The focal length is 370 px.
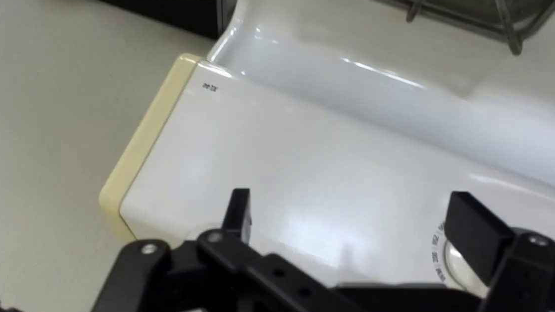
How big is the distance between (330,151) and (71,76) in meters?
0.571

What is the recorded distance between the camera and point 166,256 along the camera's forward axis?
105 mm

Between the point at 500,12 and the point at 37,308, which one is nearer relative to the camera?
the point at 500,12

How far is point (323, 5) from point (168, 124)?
0.214m

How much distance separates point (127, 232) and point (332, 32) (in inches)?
11.78

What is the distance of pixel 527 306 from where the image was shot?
0.259 feet

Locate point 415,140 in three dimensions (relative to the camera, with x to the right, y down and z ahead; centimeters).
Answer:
(11.7, -1.3, 31.0)

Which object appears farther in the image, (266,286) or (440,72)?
(440,72)

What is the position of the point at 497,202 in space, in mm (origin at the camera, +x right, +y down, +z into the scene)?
(176, 38, 291)

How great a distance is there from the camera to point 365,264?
28.0 centimetres

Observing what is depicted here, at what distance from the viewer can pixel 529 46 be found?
36.4cm

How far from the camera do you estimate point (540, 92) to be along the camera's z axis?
38.5 cm

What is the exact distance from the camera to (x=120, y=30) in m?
0.721

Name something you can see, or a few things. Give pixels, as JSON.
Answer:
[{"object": "knob", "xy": [458, 267]}]

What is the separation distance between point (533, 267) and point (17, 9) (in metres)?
0.918

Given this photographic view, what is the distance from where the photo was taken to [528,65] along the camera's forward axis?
375 millimetres

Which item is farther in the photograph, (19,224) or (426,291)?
(19,224)

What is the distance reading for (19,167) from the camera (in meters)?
0.579
